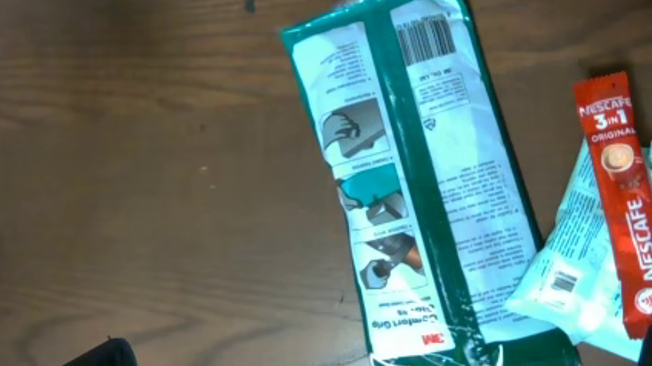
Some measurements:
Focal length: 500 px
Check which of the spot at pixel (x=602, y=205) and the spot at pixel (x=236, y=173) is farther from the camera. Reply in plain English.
That's the spot at pixel (x=236, y=173).
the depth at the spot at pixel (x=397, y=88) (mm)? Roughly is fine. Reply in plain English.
Estimated at 345 millimetres.
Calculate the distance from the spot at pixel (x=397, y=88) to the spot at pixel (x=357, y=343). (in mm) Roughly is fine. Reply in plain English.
189 millimetres or so.
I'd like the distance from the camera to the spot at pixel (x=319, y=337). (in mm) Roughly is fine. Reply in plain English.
It's roughly 382 millimetres from the lens.
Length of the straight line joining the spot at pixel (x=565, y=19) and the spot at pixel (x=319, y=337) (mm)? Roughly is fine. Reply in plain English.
The distance is about 289 millimetres.
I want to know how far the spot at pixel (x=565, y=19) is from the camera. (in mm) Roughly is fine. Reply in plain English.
About 322 millimetres from the camera.
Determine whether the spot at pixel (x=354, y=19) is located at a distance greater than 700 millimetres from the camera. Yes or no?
no
